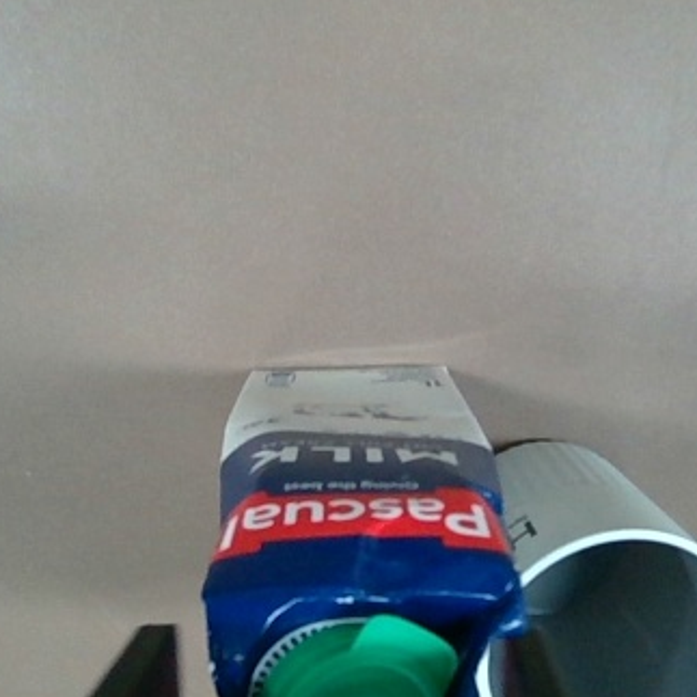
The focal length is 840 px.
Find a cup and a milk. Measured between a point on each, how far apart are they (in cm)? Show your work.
Cup: pixel (633, 635), depth ≈ 29.4 cm
Milk: pixel (365, 547), depth ≈ 15.2 cm
Gap in the image plane ≈ 10.8 cm
Depth gap = 29.4 - 15.2 = 14.2 cm
Distance = sqrt(gap in the image plane^2 + depth gap^2) = sqrt(10.8^2 + 14.2^2) = 17.8 cm
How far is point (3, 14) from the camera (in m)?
0.277
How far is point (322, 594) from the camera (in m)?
0.140
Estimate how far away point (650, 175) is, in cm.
30.3
